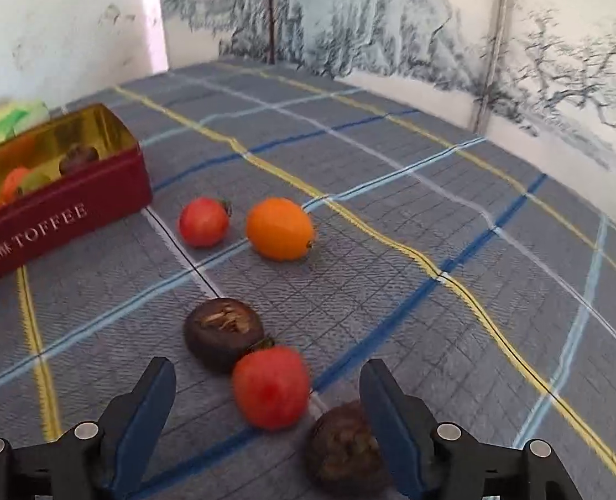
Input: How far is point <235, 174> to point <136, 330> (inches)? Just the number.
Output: 6.5
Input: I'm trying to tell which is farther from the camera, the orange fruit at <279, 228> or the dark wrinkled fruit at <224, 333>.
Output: orange fruit
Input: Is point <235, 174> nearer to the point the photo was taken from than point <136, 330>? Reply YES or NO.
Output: NO.
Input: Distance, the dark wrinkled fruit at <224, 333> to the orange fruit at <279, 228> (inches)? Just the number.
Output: 2.8
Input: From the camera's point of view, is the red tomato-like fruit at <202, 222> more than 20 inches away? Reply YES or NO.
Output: NO.
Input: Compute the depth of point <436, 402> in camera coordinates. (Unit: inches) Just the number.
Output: 5.7
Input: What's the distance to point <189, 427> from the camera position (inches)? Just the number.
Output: 5.0
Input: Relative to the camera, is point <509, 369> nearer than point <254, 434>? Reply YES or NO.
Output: NO.
